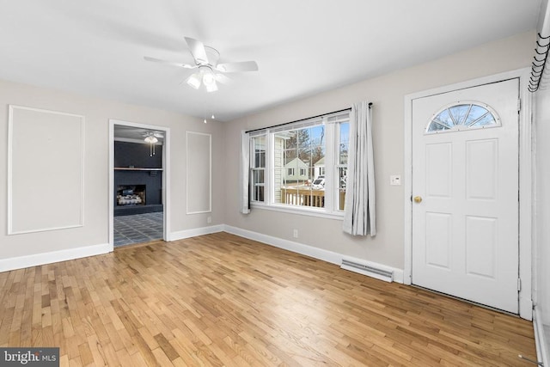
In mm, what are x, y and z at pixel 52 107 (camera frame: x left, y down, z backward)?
(3292, -1121, -3535)

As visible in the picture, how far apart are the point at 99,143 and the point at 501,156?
17.5ft

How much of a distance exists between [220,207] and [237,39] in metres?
3.91

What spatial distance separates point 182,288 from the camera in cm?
271

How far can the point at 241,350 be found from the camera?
5.67 feet

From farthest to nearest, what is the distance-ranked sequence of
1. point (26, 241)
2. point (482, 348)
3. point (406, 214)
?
point (26, 241) → point (406, 214) → point (482, 348)

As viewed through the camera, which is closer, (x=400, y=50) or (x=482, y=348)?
(x=482, y=348)

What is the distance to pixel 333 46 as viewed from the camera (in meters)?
2.38

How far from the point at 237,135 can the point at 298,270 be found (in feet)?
10.5

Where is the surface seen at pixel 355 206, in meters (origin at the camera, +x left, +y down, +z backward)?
(-1.07, 0.31, -3.17)

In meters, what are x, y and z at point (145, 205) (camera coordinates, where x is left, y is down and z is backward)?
(4.57, 0.79, -8.44)

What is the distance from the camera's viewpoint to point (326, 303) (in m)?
2.37

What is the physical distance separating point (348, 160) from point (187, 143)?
11.0 feet

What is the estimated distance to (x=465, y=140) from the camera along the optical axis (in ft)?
7.95

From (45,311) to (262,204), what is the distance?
3.22 meters

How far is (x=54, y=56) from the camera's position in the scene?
2568 mm

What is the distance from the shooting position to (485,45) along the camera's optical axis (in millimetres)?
2322

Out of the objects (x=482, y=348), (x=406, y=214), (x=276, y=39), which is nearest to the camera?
(x=482, y=348)

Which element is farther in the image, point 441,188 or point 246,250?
point 246,250

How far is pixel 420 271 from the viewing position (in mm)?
2723

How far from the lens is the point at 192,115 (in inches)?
197

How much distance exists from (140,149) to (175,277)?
6.90 metres

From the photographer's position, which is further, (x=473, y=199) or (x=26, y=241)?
(x=26, y=241)
